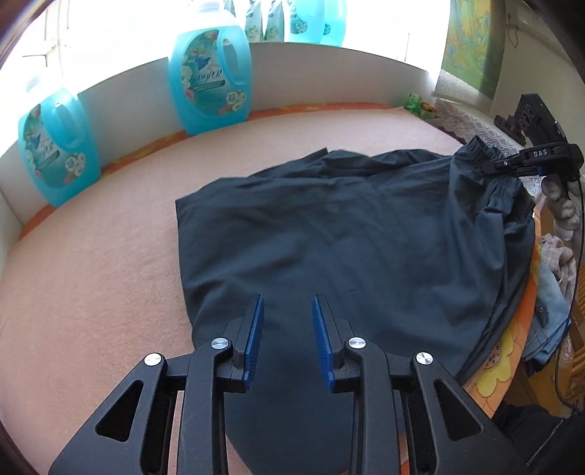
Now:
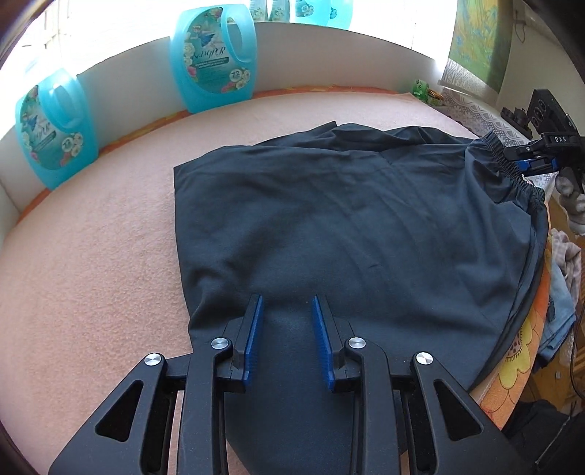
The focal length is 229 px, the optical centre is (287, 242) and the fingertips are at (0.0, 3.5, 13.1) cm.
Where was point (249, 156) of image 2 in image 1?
[242, 190]
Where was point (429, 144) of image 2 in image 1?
[415, 164]
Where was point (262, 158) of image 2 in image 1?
[254, 191]
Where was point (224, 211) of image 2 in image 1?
[220, 242]
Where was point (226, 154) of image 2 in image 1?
[222, 189]
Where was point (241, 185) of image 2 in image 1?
[234, 218]
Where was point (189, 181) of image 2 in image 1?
[188, 214]
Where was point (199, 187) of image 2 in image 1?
[198, 220]
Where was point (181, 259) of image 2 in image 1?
[184, 287]
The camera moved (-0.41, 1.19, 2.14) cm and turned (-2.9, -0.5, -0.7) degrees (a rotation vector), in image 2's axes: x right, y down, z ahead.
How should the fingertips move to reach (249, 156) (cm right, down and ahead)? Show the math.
Match in image 1: (242, 190)
Lens distortion: too large to triangulate
Depth ≈ 18.4 cm
Right of the camera ≈ -3.3 cm
Down from the camera ≈ -7.4 cm
From the fingertips = (right, down, depth) - fingertips = (-3.3, -7.4, 18.4) - (0.0, 3.5, 13.1) = (-3.3, -10.9, 5.3) cm
Between the fingers? no
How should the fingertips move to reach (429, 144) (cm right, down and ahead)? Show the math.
Match in image 1: (415, 164)
Lens distortion: too large to triangulate
Depth ≈ 21.7 cm
Right of the camera ≈ 17.0 cm
Down from the camera ≈ -11.8 cm
From the fingertips = (right, down, depth) - fingertips = (17.0, -11.8, 21.7) - (0.0, 3.5, 13.1) = (17.0, -15.3, 8.6) cm
Between the fingers? no
